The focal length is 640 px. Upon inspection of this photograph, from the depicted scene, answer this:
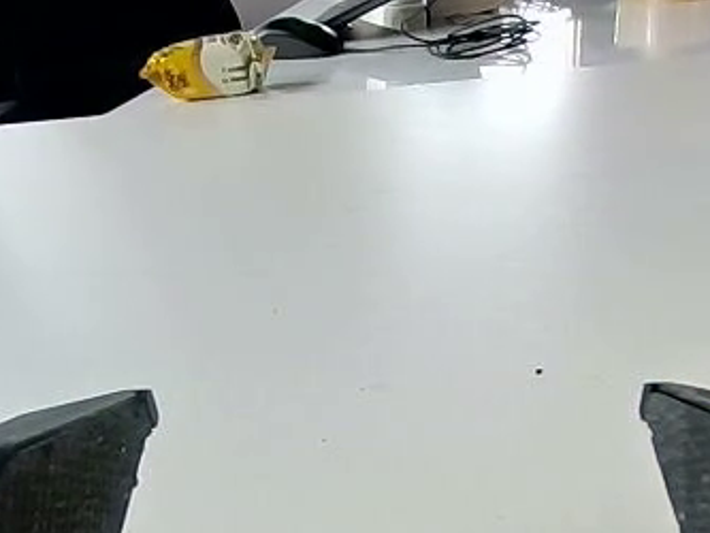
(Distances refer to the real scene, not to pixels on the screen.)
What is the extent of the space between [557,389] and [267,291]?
117 millimetres

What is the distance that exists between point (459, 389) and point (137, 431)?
99 mm

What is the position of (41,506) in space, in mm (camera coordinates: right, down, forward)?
(-34, 26, 69)

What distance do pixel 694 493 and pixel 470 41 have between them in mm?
632

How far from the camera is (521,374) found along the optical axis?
175mm

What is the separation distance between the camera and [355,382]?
18.1cm

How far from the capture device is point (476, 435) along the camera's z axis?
0.506 ft

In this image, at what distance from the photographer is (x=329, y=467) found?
0.149 meters

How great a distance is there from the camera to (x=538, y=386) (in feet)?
0.554

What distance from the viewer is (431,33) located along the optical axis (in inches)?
30.19

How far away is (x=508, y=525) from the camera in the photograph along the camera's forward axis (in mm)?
127

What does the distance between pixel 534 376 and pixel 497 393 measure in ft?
0.041

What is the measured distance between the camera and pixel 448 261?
0.803 ft

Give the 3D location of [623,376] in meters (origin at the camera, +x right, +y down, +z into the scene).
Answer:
(0.072, 0.029, 0.169)

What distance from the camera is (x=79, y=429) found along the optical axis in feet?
0.258

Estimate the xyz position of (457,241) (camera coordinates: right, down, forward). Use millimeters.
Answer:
(41, -9, 260)
